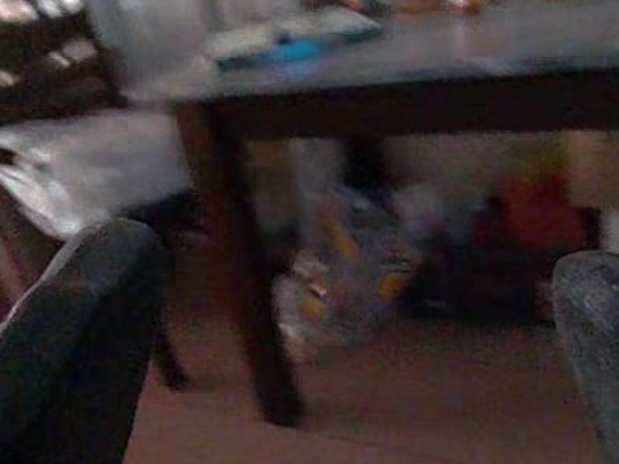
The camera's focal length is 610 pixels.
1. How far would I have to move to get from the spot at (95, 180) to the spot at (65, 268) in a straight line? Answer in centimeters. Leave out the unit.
121.4
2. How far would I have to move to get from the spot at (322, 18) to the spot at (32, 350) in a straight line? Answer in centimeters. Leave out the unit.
107.2
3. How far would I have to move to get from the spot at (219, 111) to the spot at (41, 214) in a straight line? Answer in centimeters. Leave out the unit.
53.3
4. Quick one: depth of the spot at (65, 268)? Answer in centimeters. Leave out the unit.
8.2
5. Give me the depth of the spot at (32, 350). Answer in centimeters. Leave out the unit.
6.7
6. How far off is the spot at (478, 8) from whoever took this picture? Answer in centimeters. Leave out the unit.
97.7
